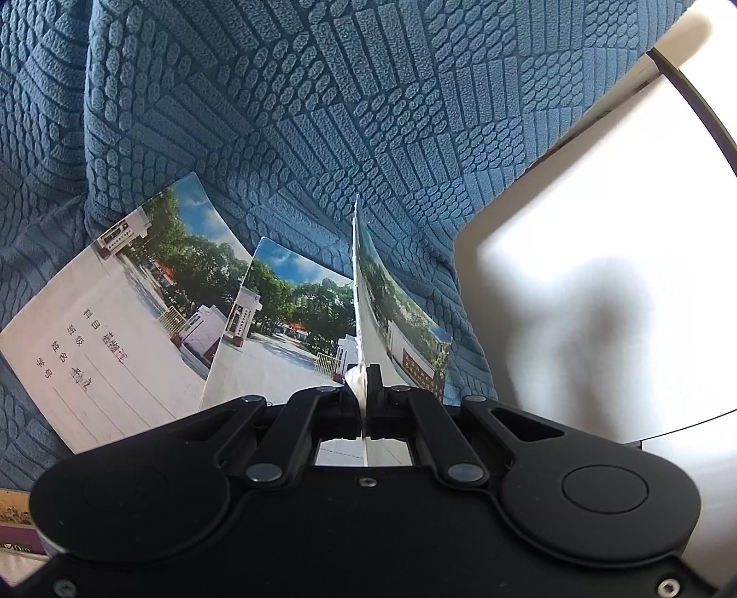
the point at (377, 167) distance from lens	256 mm.
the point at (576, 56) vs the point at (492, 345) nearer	The point at (576, 56).
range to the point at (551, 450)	61 mm.
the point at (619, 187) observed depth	291 mm.
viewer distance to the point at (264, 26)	128 mm.
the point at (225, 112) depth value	174 mm.
